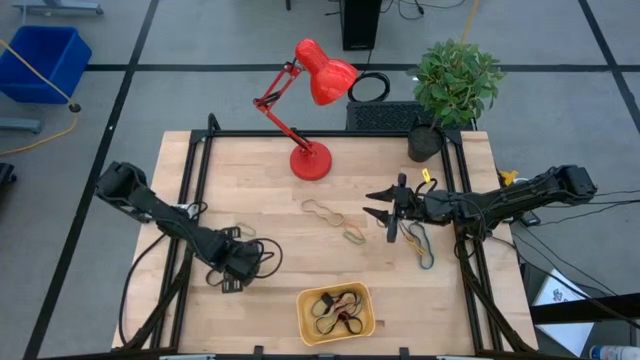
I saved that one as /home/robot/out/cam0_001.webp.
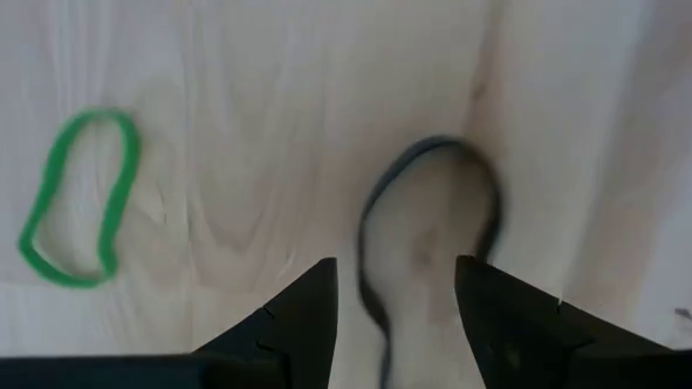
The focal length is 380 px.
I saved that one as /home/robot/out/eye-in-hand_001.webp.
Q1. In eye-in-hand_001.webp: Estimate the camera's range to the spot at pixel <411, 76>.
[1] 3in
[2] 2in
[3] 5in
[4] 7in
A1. [3]

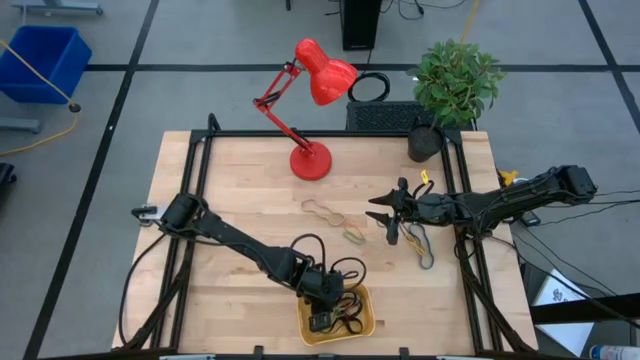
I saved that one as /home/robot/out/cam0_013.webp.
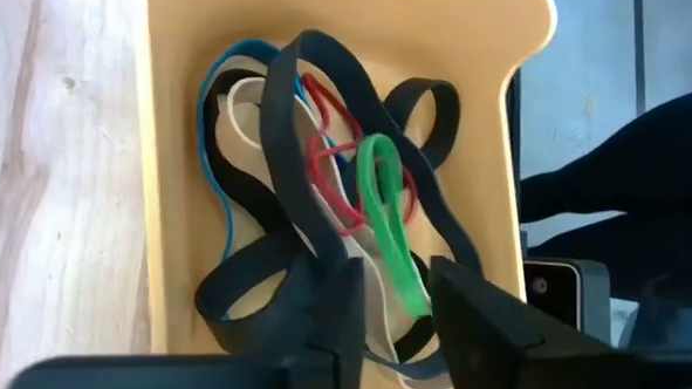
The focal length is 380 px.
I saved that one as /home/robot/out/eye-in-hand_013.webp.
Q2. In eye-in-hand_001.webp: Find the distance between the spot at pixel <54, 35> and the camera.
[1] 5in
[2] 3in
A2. [1]

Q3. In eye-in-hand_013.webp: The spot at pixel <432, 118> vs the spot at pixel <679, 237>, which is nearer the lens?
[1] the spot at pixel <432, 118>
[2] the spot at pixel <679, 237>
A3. [1]

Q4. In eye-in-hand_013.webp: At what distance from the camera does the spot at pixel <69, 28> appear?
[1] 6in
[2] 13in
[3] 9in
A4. [1]

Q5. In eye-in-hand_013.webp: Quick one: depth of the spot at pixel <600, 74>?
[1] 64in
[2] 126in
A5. [1]

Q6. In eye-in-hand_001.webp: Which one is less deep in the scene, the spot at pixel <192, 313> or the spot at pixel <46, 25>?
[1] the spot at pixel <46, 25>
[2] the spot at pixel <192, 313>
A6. [1]

